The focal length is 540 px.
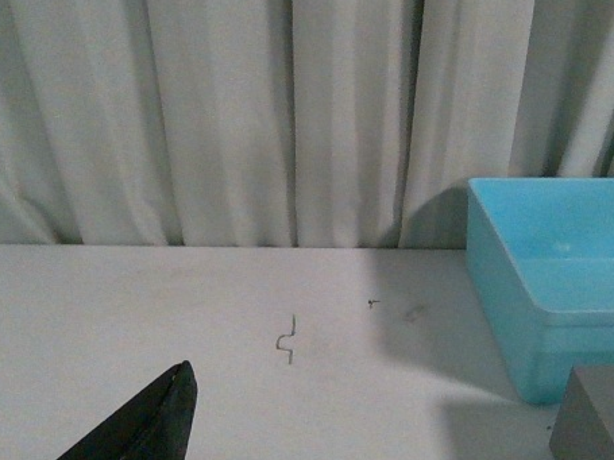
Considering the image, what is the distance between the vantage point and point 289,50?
0.527 m

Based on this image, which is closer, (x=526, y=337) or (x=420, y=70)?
(x=526, y=337)

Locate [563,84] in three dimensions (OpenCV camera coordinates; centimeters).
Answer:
(26.1, -14.9, 53.2)

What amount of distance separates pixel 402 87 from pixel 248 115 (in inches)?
6.17

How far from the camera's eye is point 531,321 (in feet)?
1.257

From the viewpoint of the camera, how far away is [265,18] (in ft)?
1.673

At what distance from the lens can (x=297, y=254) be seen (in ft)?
2.080

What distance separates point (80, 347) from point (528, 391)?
0.397 meters

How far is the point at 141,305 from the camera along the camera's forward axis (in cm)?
55.8

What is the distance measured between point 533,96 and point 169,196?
1.342ft

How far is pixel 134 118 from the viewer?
0.574m

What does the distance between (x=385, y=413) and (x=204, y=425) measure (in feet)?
0.465

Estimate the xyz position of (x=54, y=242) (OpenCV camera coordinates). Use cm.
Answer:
(-30.3, 1.5, 67.5)

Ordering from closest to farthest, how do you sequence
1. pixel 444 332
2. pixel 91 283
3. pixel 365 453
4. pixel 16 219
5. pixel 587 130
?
pixel 365 453 < pixel 444 332 < pixel 587 130 < pixel 91 283 < pixel 16 219

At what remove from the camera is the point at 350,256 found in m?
0.624

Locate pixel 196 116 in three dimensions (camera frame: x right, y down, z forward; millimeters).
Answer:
(-110, -113, 559)

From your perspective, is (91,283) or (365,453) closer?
(365,453)

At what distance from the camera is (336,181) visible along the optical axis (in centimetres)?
58.9

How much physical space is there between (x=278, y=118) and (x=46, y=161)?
0.869ft

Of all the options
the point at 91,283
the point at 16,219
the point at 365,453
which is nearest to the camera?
the point at 365,453

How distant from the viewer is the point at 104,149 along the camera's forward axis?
0.588 metres

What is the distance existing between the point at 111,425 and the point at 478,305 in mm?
499

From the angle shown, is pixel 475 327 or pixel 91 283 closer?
pixel 475 327
